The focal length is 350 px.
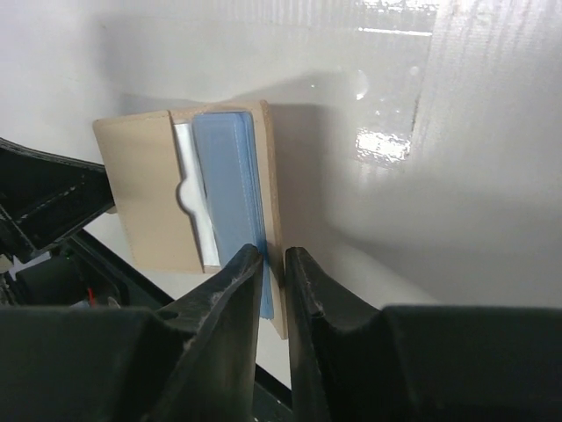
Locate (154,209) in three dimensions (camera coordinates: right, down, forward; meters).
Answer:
(-0.068, 0.000, 0.188)

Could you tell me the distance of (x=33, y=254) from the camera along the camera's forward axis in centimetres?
20.2

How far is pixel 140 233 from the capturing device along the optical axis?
0.650 ft

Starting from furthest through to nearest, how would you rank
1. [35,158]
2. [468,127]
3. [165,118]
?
1. [35,158]
2. [165,118]
3. [468,127]

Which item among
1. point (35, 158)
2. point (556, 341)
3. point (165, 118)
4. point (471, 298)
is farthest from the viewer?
point (35, 158)

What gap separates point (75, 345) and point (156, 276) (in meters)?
0.290

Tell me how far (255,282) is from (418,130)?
7.9 cm

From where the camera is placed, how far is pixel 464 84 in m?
0.109

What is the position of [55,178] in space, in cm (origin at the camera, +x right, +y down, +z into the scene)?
(-13.5, -2.0, 20.7)

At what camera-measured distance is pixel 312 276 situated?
4.05 inches

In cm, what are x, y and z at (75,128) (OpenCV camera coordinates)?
(-18.1, -7.2, 30.3)

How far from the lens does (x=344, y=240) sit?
0.526 feet

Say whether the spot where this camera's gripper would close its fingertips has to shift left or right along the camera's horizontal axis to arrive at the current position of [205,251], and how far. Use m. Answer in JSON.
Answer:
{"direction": "left", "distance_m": 0.037}

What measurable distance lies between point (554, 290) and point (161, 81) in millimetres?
212

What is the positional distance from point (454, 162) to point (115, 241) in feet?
1.019

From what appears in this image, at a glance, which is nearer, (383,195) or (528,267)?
(528,267)

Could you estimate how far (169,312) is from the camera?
7.5 cm

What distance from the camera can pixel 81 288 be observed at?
395 mm

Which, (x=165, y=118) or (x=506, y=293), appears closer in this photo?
(x=506, y=293)

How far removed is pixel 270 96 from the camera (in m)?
0.157

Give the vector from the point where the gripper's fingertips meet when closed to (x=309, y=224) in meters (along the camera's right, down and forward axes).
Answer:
(0.018, -0.011, 0.021)

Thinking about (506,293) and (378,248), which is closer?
(506,293)

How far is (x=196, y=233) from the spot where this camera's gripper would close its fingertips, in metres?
0.057

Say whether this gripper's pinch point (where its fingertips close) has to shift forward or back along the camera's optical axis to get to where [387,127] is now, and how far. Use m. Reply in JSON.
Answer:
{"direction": "back", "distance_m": 0.020}

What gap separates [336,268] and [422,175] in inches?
2.53

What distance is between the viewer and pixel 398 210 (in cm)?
13.9

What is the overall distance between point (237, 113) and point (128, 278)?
0.269 m
